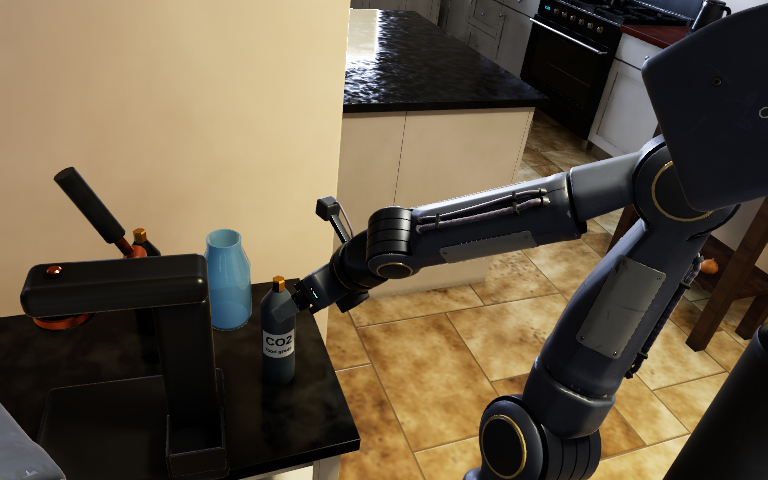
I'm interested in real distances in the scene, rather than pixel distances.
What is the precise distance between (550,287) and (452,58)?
116.2cm

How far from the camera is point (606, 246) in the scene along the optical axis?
10.161 ft

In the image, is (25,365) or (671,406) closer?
(25,365)

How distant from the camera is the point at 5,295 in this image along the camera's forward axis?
119.4cm

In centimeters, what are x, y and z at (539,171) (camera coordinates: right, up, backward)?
(103.7, 45.7, -379.8)

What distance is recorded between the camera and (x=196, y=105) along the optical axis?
1111 mm

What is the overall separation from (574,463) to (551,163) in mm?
3515

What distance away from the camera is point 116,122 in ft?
3.534

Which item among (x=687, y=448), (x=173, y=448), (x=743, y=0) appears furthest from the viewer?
(x=743, y=0)

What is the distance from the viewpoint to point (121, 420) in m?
0.844

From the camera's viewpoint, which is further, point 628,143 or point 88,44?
point 628,143

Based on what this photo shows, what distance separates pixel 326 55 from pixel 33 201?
639 millimetres

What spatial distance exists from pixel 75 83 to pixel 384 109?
111.7 cm

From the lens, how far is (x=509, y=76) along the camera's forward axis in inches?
93.32

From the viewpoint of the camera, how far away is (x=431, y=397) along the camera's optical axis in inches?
82.12

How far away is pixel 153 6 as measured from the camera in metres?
0.991

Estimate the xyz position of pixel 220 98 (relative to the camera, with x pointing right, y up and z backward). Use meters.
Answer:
(-0.321, 0.278, -1.120)

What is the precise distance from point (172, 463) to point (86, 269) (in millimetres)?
285

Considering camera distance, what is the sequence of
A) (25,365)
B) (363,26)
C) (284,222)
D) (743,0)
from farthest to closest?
(743,0) → (363,26) → (284,222) → (25,365)

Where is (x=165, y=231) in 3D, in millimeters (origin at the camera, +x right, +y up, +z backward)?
(-476, 19, -1240)

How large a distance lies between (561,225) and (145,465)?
642 millimetres

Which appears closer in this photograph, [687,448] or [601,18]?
[687,448]

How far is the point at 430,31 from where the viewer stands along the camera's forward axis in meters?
2.862
